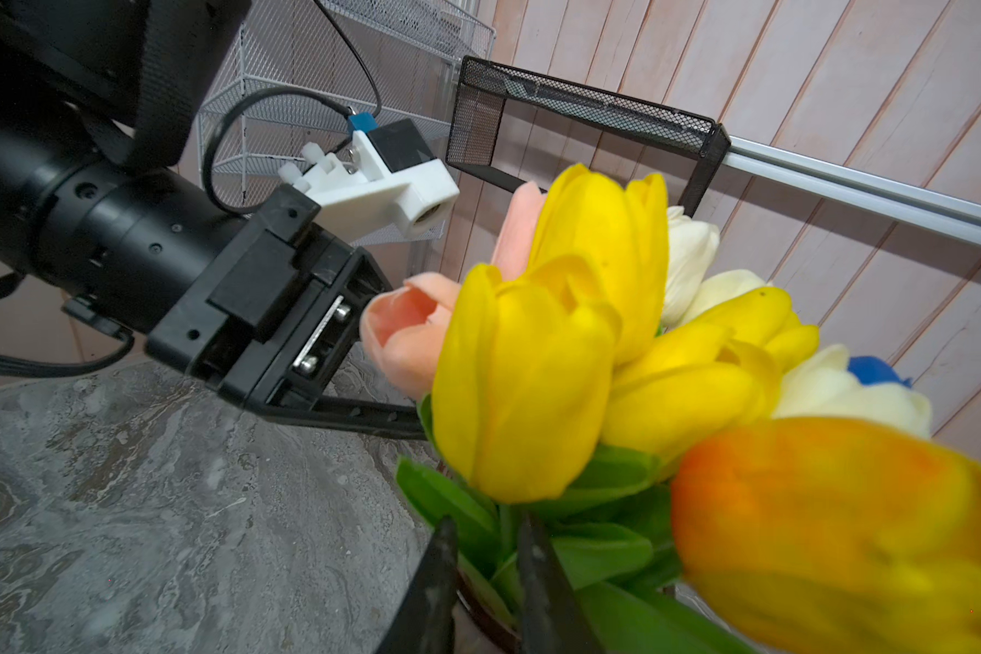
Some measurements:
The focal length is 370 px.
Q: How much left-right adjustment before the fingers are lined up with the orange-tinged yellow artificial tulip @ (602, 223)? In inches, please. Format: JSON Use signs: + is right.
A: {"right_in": 0.9}
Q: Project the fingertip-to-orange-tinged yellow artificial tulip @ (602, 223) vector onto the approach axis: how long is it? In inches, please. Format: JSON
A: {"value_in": 0.5}
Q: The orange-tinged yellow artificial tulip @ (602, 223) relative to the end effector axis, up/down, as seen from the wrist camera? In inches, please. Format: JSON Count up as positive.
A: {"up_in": 2.8}
